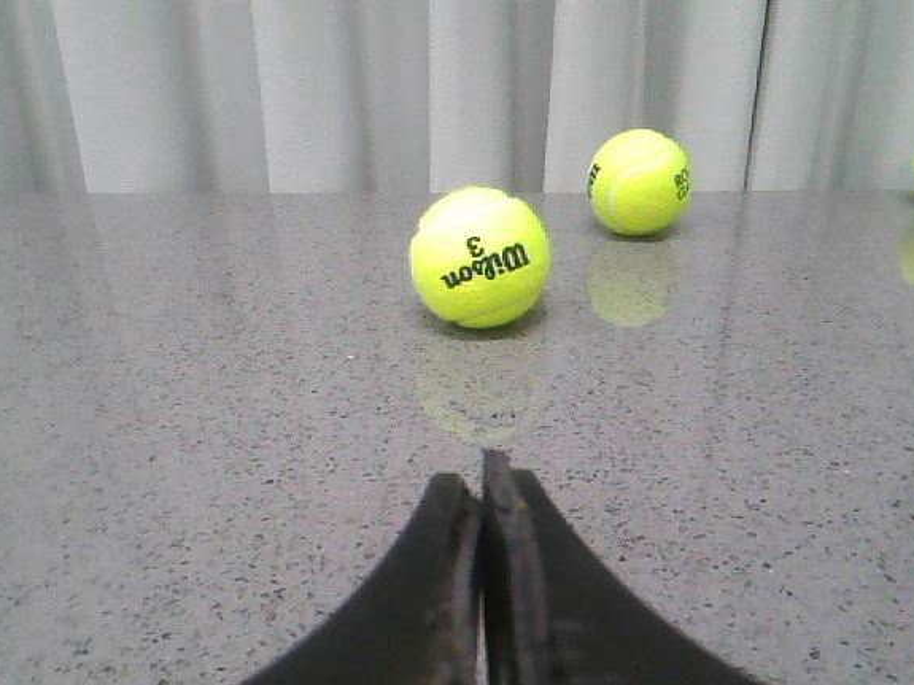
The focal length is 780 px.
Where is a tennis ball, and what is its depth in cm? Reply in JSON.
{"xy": [479, 250], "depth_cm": 35.3}
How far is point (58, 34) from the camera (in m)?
0.596
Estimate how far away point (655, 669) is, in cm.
6.8
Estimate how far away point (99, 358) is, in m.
0.376
